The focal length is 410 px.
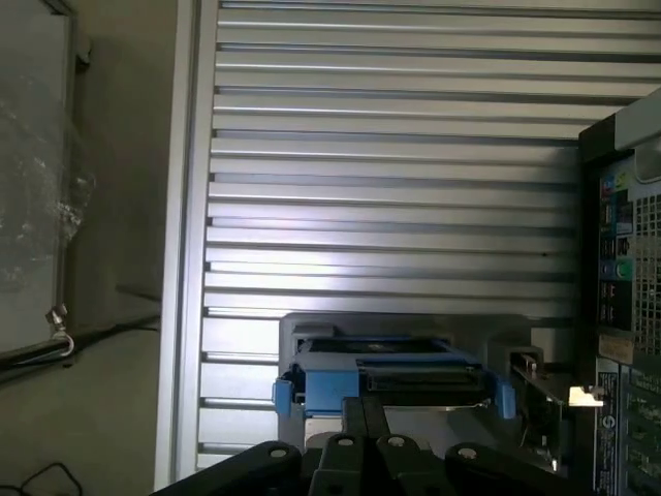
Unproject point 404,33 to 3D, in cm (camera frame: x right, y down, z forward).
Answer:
(6.8, -19.9, 36.7)

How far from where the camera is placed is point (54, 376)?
1196 millimetres

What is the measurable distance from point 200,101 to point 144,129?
995 mm

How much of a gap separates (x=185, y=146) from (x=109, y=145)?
104.2 cm

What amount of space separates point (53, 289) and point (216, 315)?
0.968m

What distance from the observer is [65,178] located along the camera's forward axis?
42.98 inches

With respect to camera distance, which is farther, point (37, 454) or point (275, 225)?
point (37, 454)

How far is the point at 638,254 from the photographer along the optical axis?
0.960ft

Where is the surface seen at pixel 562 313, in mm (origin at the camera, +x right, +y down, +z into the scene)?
(203, 53, 352)

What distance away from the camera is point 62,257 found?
3.617 ft

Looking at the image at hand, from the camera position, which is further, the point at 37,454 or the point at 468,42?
the point at 37,454

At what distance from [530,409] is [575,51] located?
1.022 ft

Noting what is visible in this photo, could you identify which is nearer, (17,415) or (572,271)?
(572,271)

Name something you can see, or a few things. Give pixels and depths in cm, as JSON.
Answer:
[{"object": "disk", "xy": [403, 377], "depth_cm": 20.3}, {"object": "blue bracket", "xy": [321, 391], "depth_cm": 19.6}]

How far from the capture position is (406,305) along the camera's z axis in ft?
1.164

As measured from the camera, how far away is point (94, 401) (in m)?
1.187

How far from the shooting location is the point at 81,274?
120.9 cm

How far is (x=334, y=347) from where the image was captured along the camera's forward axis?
0.282m
